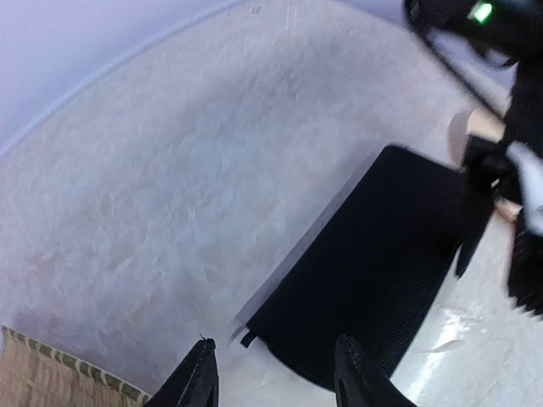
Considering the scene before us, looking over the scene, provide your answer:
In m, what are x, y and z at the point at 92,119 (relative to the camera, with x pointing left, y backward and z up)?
(0.236, -0.333, 0.110)

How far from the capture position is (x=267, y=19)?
0.457 metres

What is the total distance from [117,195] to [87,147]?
3.75 inches

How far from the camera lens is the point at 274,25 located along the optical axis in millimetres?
444

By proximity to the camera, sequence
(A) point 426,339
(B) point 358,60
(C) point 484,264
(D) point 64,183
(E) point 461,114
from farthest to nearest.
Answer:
(B) point 358,60, (E) point 461,114, (D) point 64,183, (C) point 484,264, (A) point 426,339

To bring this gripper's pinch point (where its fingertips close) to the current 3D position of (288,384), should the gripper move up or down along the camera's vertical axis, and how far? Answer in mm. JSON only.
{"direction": "down", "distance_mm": 84}

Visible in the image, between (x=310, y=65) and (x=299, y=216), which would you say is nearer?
(x=299, y=216)

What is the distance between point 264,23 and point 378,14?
247 millimetres

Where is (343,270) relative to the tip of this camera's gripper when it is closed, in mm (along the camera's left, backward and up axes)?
(-54, -131, -1)

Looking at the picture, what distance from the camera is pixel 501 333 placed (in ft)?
0.674

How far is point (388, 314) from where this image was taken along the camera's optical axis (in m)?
0.205

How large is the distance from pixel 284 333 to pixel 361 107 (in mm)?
272

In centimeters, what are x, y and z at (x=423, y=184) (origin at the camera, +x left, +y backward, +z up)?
(-14.7, -26.7, 1.9)

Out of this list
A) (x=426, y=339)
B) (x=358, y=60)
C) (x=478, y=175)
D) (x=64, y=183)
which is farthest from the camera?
(x=358, y=60)

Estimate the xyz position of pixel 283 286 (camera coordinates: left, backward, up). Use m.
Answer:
(-0.009, -0.220, -0.062)

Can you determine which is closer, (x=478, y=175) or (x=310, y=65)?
(x=478, y=175)

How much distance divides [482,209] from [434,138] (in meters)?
0.189

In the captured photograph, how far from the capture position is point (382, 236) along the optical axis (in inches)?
9.47

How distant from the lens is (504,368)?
0.618 feet

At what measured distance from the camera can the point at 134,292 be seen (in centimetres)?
22.9

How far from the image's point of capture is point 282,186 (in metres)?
0.283

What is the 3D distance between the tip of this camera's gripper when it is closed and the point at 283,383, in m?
0.132

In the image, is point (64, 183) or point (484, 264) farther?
point (64, 183)

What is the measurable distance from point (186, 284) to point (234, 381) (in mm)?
87

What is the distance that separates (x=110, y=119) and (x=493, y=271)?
468mm

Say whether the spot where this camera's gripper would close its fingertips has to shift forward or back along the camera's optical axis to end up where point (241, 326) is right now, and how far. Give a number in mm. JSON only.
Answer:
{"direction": "forward", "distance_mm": 124}

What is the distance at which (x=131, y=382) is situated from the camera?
191 mm
